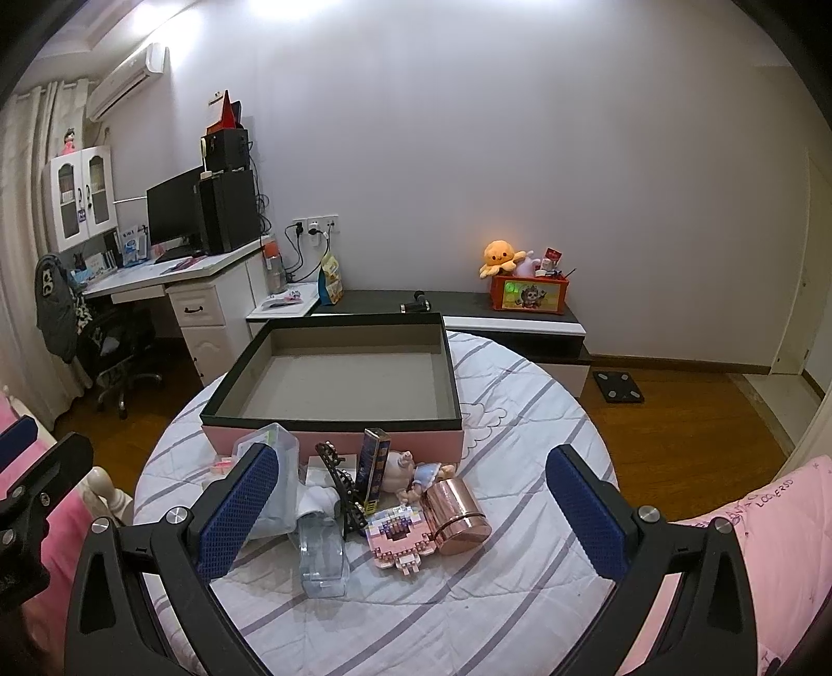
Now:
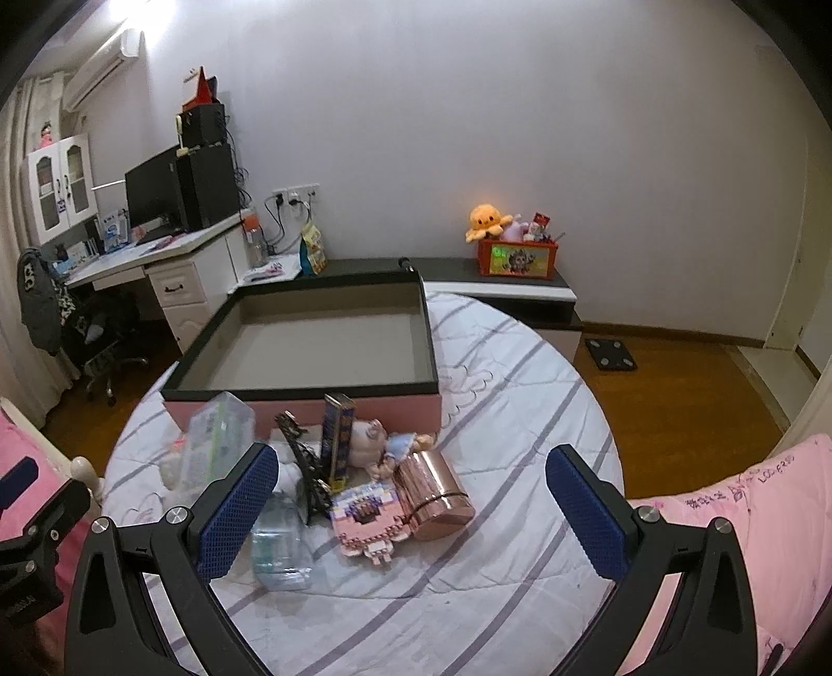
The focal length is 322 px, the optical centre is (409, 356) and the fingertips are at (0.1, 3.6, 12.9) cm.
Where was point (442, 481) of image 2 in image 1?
[464, 503]
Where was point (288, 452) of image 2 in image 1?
[327, 477]
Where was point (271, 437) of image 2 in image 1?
[310, 462]
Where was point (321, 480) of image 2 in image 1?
[357, 502]
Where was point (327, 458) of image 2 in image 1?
[362, 484]
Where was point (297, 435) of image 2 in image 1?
[335, 463]
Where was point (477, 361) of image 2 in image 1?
[493, 399]
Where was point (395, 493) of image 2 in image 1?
[423, 514]
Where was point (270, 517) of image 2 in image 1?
[309, 533]
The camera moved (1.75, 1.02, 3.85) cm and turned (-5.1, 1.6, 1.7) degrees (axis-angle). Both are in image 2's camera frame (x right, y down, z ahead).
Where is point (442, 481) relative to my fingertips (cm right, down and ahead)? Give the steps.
In image 1: (464, 503)
Lens distortion: too large to triangulate
Depth ≈ 20.2 cm
Right of the camera ≈ 2.1 cm
Down from the camera ≈ 8.3 cm
Offset = (right, down, depth) - fingertips = (2.1, 8.3, 20.2) - (0.1, 3.6, 12.9) = (2.0, 4.7, 7.3) cm
If I closed now, would that point be between the fingertips? no
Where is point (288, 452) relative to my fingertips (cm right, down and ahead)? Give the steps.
In image 1: (327, 477)
Lens distortion: too large to triangulate
Depth ≈ 24.4 cm
Right of the camera ≈ -10.0 cm
Down from the camera ≈ 7.9 cm
Offset = (right, down, depth) - fingertips = (-10.0, 7.9, 24.4) - (0.1, 3.6, 12.9) = (-10.1, 4.3, 11.5) cm
If I closed now, would that point be between the fingertips? no
